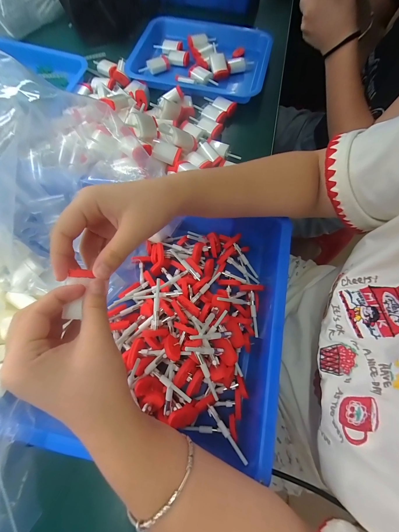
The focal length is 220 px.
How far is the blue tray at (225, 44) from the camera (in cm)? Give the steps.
Endpoints: (134, 47), (267, 69)
Real size ~ 28.3 cm
Apparent size = sqrt((267 - 134)**2 + (69 - 47)**2) = 135 px
Distance from the camera = focal length * real size / apparent size = 220 * 28.3 / 135 = 46.1 cm
